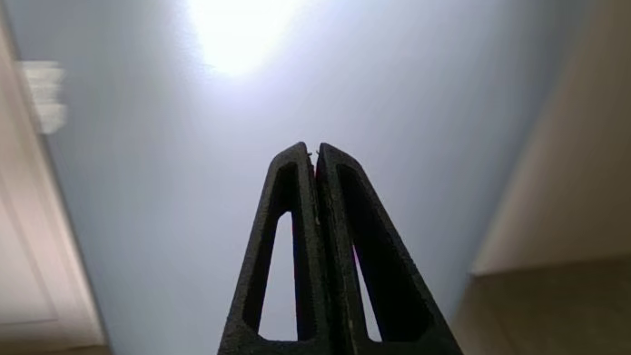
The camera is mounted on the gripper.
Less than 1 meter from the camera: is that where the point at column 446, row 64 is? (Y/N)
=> Y
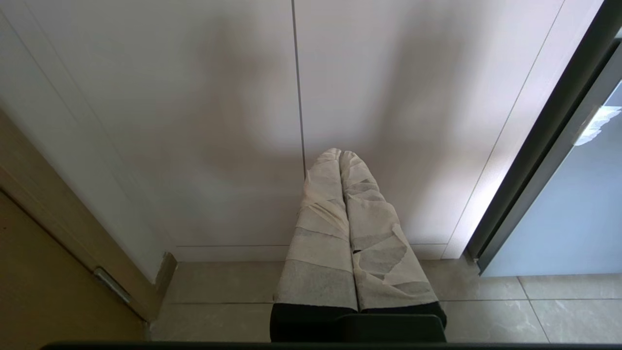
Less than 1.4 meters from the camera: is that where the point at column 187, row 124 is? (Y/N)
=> Y
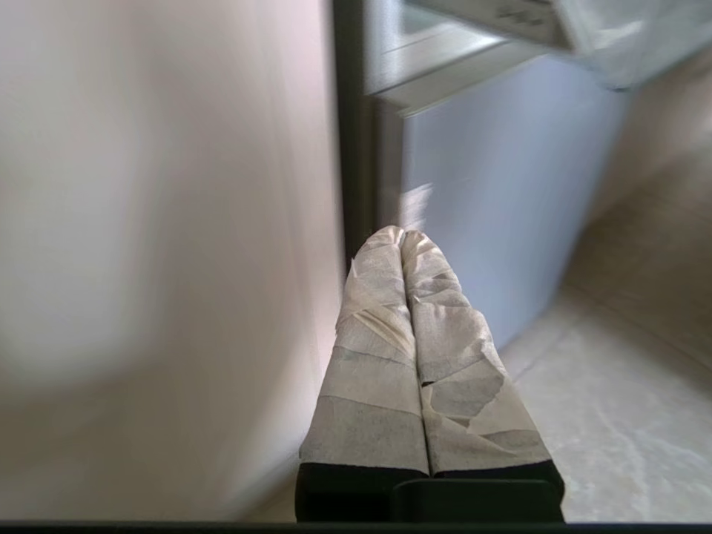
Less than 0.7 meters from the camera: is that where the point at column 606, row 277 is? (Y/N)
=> N
